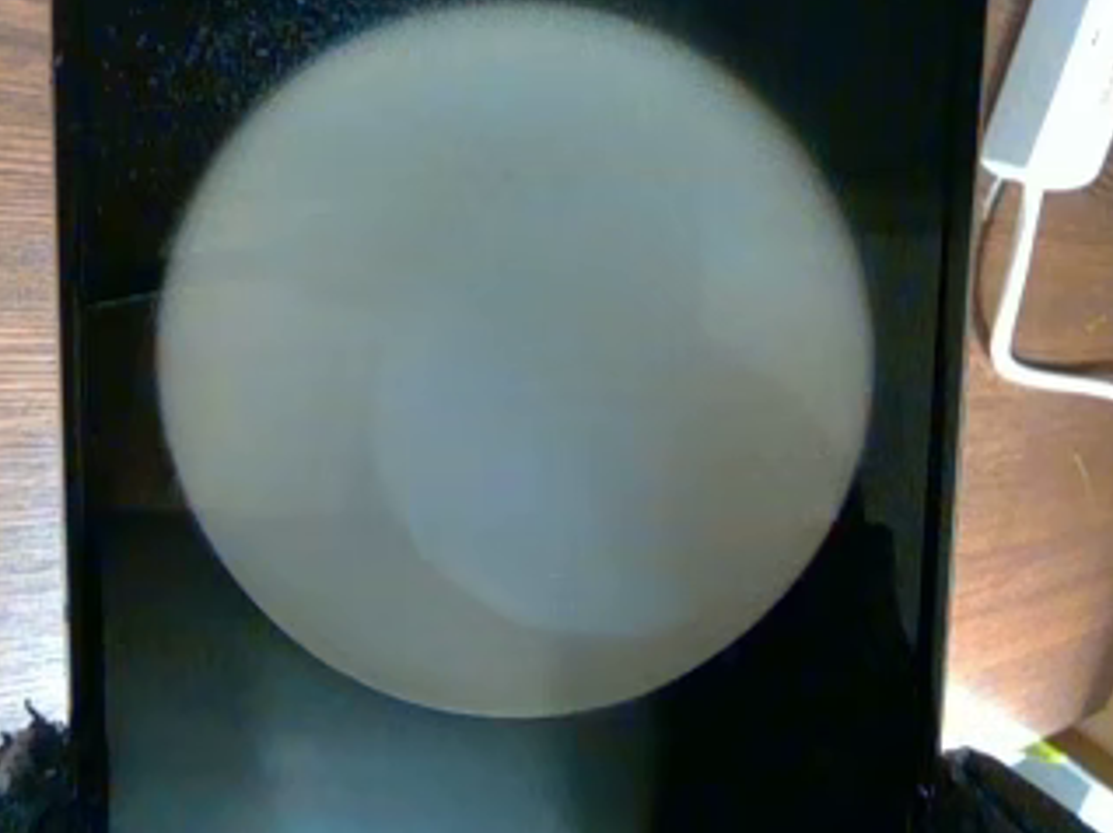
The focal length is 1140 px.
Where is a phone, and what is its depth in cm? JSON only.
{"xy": [523, 407], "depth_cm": 9.0}
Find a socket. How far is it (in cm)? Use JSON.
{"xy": [1111, 5], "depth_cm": 43.7}
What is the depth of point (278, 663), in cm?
9.4
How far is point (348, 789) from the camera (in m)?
0.10
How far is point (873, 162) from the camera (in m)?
0.09
